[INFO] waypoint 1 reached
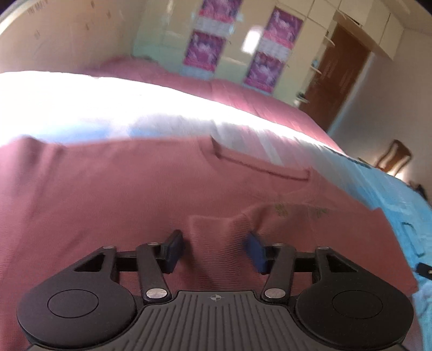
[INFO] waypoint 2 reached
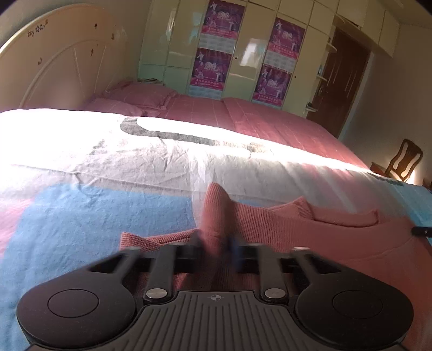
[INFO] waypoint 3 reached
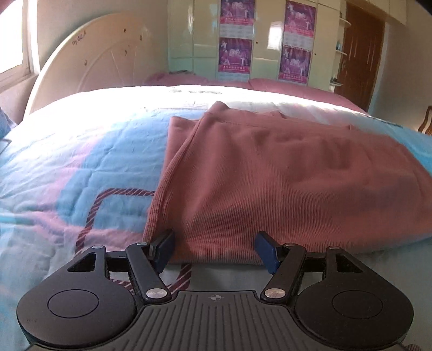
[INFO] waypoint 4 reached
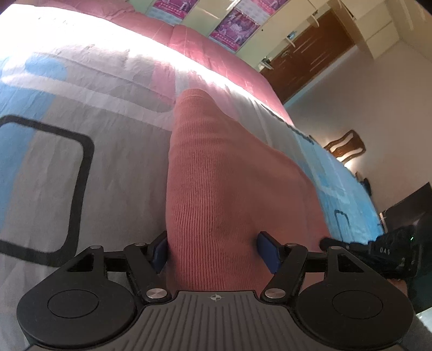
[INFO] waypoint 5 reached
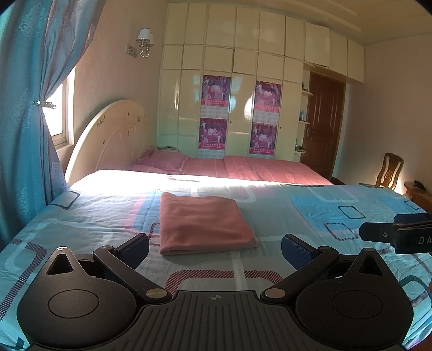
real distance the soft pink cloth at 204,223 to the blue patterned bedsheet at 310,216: 41.4 centimetres
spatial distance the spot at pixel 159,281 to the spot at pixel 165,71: 286.1 centimetres
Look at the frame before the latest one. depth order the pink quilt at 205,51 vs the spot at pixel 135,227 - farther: the pink quilt at 205,51
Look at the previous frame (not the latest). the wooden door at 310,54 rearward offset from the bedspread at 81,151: 238.3 centimetres
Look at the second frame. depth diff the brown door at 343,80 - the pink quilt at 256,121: 133.4 centimetres
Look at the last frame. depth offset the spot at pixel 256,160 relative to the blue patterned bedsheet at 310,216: 162.0 centimetres
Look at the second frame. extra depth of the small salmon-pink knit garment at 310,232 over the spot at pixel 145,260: 8.0 centimetres
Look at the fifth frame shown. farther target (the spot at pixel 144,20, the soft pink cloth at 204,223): the spot at pixel 144,20
